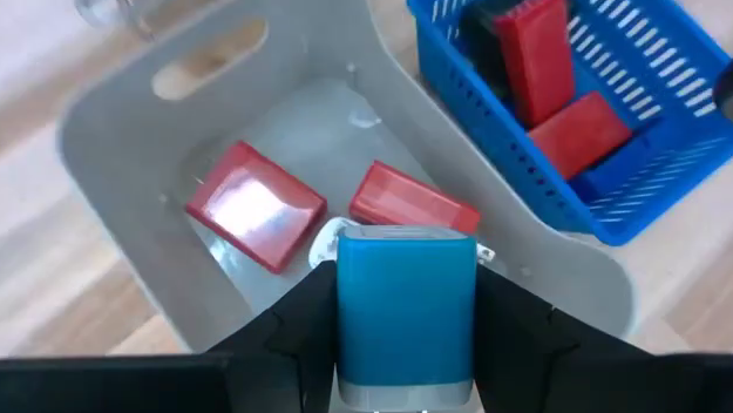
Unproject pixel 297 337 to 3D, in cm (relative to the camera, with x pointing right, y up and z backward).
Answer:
(-1.2, -2.2, -6.3)

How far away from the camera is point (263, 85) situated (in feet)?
0.654

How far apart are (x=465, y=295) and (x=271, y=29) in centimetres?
15.0

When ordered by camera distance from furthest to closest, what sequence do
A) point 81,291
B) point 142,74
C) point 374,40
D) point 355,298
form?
point 81,291, point 374,40, point 142,74, point 355,298

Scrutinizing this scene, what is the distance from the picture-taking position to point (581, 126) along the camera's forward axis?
0.219 metres

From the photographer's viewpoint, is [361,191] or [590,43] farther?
[590,43]

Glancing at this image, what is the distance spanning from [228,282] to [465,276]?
0.150 metres

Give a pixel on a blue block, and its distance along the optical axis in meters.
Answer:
(407, 304), 0.086 meters

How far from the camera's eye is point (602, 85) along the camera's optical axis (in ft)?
0.779

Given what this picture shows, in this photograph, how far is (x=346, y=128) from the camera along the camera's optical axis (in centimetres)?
23.0

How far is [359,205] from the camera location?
179 millimetres

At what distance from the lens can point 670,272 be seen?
0.222 meters

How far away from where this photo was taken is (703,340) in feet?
0.699

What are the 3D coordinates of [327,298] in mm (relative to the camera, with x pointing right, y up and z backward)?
(-8, -20, -81)

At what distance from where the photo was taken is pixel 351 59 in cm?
20.6

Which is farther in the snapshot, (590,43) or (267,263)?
(590,43)

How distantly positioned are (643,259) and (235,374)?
0.847ft

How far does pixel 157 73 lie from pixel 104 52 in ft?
0.396
